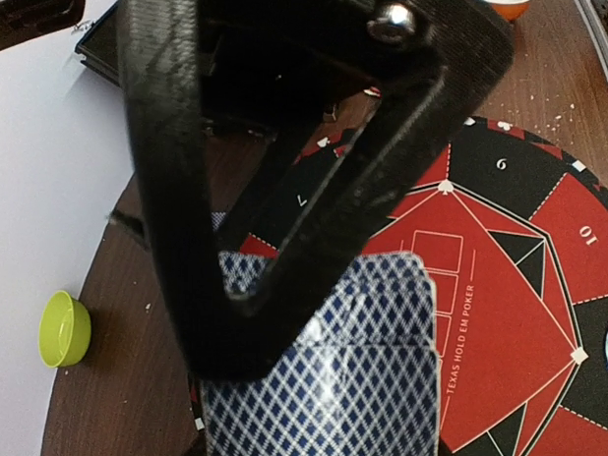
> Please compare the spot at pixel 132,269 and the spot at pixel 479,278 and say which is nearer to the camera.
the spot at pixel 479,278
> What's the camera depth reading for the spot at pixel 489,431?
19.9 cm
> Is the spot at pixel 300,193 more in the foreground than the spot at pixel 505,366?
no
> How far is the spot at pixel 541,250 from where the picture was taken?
24.3 cm
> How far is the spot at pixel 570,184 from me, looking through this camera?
25.3 cm
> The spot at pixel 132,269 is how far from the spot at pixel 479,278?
42.1 cm
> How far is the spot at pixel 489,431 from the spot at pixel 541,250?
16.3 cm
